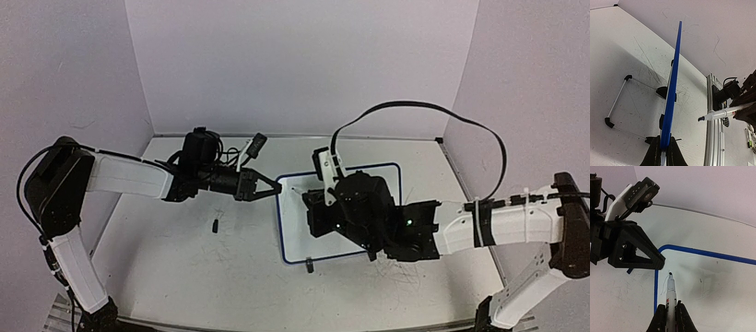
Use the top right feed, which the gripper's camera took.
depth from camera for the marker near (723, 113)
approximately 11.7 cm
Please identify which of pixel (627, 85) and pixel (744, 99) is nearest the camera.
pixel (744, 99)
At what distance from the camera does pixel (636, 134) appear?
approximately 24.4 cm
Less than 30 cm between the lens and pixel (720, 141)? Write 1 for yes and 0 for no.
0
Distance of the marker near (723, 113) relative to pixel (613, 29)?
approximately 47.7 cm
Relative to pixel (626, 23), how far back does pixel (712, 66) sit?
approximately 20.3 cm
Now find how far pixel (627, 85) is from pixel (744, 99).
approximately 27.8 cm
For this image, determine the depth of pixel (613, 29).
approximately 39.9 cm
